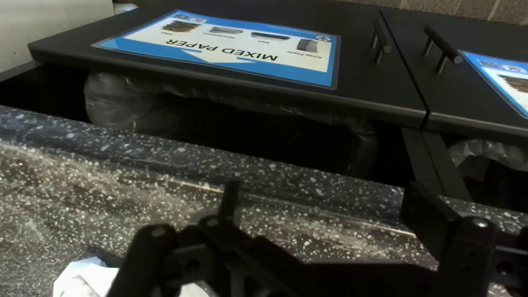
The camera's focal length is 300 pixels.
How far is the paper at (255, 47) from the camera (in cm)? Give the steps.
Real size ≈ 28.3 cm
Edges: (139, 27), (337, 61)
Size in pixels = sqrt((337 - 139)^2 + (61 - 27)^2) = 201 px
Distance = focal length * real size / size in pixels = 300 * 28.3 / 201 = 42.2 cm
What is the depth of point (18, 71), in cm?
34.6
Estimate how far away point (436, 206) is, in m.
0.12
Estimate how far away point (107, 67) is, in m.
0.35
